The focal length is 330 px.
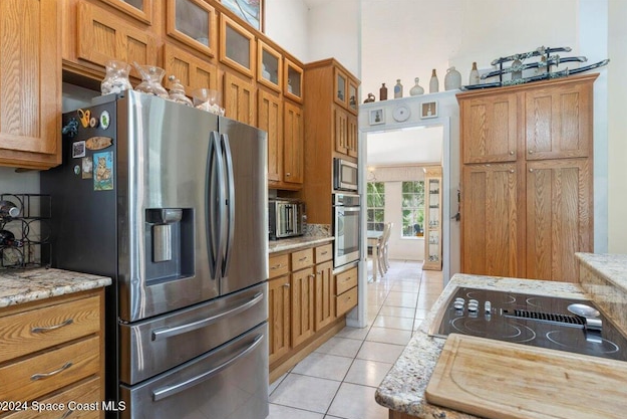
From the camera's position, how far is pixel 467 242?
3.04 metres

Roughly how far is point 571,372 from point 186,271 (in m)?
1.40

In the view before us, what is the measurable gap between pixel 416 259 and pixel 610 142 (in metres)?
5.18

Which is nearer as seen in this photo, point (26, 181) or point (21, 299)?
point (21, 299)

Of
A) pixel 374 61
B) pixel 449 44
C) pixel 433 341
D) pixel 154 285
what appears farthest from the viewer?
pixel 374 61

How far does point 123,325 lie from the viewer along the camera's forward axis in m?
1.30

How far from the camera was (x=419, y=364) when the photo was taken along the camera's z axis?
760 mm

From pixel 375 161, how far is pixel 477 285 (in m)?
6.85

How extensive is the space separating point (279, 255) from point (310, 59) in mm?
2637

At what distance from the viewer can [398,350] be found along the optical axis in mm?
3006

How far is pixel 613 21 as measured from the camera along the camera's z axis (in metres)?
3.21

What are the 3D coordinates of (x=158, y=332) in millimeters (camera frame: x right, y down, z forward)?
(-638, 502, 1363)

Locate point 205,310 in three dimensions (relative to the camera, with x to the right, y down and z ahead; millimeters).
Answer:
(-512, 478, 1572)

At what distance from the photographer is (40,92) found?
1368 mm

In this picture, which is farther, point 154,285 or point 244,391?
point 244,391

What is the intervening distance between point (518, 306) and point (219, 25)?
93.8 inches

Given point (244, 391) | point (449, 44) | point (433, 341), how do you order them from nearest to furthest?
point (433, 341)
point (244, 391)
point (449, 44)

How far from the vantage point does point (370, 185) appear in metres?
8.86

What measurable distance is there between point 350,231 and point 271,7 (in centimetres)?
237

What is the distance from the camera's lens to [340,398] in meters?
2.25

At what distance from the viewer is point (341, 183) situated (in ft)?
10.9

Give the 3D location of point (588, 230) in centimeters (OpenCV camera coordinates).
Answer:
(217, 17, 266)
